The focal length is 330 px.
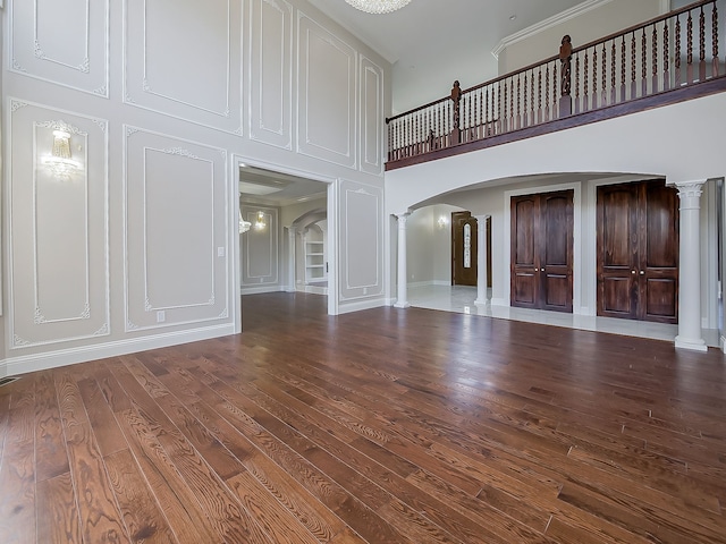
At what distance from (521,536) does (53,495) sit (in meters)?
2.02

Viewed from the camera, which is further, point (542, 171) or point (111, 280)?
point (542, 171)

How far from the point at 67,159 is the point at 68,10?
58.5 inches

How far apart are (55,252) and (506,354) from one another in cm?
477

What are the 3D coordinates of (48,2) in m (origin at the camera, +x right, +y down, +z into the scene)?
(-3.03, -2.59, 3.17)

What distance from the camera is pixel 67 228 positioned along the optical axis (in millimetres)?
3281

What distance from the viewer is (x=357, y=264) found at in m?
6.53

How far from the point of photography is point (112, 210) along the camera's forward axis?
3.55 m

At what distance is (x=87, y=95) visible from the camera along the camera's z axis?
3408 millimetres

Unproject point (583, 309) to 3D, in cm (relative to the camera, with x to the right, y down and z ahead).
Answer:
(406, 70, 605)

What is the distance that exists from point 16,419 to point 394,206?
6.12 m

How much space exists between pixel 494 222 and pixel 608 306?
2707 millimetres

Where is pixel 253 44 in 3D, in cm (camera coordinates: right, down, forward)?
(-158, -328, 474)

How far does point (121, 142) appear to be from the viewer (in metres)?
3.61

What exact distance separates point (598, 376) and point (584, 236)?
12.9ft

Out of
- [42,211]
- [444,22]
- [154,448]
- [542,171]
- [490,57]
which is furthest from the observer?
[490,57]

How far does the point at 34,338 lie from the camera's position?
3.13 meters

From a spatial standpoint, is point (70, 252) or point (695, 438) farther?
point (70, 252)

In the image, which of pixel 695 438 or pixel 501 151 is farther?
pixel 501 151

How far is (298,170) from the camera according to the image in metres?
5.42

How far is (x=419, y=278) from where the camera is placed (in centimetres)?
1159

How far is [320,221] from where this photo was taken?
441 inches

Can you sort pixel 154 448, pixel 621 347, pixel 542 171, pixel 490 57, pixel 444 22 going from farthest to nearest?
pixel 490 57 > pixel 444 22 > pixel 542 171 > pixel 621 347 > pixel 154 448
